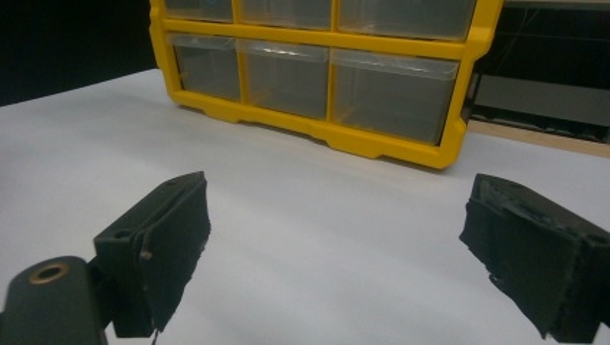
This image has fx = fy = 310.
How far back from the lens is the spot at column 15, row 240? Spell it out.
Twenty-three centimetres
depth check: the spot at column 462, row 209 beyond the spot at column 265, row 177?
No
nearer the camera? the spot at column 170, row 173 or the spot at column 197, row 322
The spot at column 197, row 322
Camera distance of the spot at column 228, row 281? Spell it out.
Twenty centimetres
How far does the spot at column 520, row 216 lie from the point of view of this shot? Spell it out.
Seven centimetres
